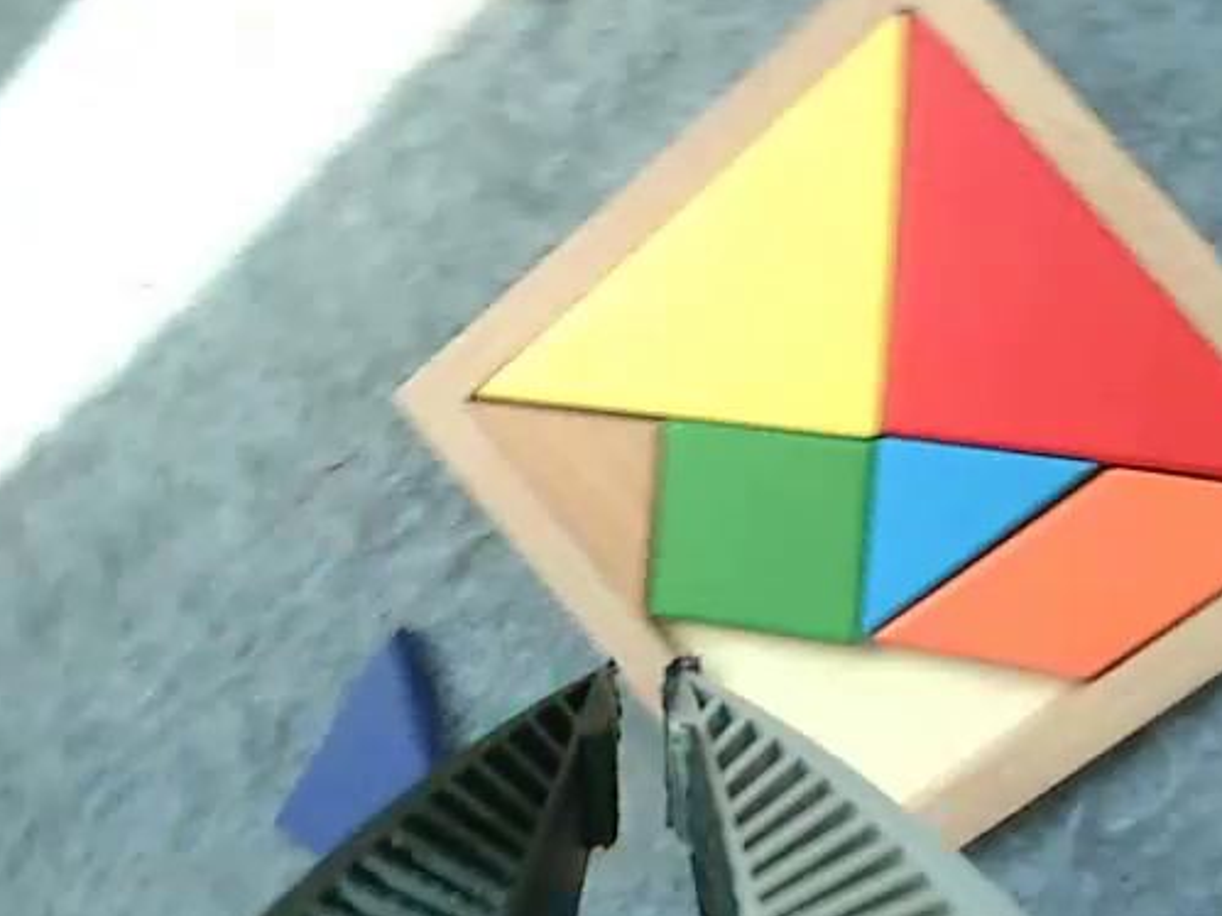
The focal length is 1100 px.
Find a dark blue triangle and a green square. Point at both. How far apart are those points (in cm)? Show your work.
Dark blue triangle: pixel (368, 740), depth ≈ 20.4 cm
Green square: pixel (762, 527), depth ≈ 19.0 cm
Difference in the image plane ≈ 8.1 cm
Depth difference = 20.4 − 19.0 = 1.4 cm
Distance = √(difference in the image plane² + depth difference²) = √(8.1² + 1.4²) = 8.2 cm
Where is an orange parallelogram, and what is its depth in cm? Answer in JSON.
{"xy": [1108, 576], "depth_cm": 18.3}
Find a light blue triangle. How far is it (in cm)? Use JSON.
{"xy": [941, 503], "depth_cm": 18.5}
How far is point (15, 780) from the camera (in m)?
0.228
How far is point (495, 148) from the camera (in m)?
0.203
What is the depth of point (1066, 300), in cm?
17.9
